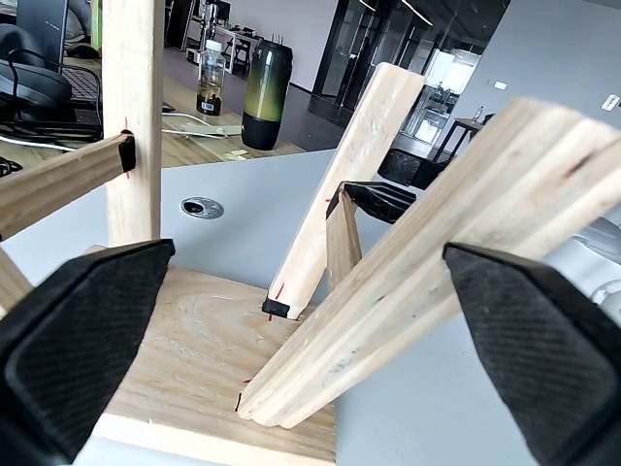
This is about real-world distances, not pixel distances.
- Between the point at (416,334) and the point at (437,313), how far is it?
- 0.015 m
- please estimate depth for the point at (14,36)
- 0.523 m
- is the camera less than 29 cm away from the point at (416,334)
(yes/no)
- yes
